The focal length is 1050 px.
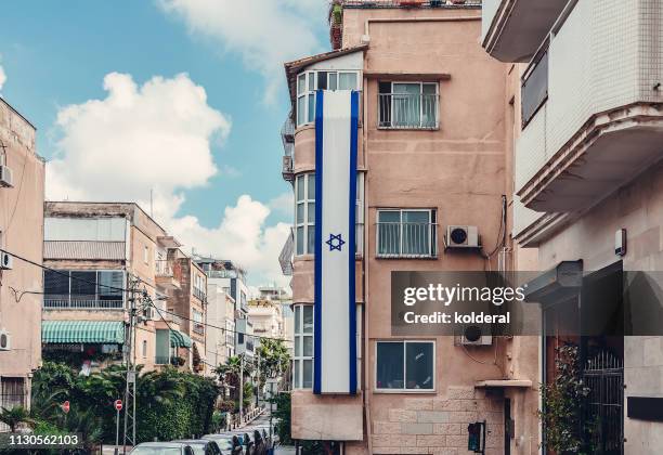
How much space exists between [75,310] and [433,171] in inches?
1240

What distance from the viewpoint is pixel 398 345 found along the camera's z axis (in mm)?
23016

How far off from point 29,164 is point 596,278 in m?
21.2

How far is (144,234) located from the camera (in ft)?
180

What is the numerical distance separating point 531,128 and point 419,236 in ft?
35.9

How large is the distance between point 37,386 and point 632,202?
3255 cm

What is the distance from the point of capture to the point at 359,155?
23.4m

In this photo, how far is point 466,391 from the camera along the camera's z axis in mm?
22844

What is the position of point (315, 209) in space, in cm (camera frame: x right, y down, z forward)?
(-34, -38, 2255)

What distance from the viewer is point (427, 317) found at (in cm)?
2331

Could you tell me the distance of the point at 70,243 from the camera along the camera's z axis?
168 feet

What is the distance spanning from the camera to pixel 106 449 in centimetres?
4628

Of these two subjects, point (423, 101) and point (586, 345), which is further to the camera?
point (423, 101)

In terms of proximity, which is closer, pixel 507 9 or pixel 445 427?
pixel 507 9

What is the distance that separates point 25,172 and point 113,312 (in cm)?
2180

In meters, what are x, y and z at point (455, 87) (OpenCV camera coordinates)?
(2.78, -3.14, 23.62)

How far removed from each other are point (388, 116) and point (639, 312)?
13546mm

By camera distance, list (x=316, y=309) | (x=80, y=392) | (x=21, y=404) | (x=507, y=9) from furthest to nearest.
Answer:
(x=80, y=392) > (x=21, y=404) > (x=316, y=309) > (x=507, y=9)

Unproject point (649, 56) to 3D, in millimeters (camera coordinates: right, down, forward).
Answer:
(2651, -1423, 8797)

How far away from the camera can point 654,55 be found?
8.79m

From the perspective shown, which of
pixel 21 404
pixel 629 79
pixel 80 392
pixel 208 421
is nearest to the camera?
pixel 629 79

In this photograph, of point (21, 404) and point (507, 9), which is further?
point (21, 404)

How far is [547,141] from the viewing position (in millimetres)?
11328
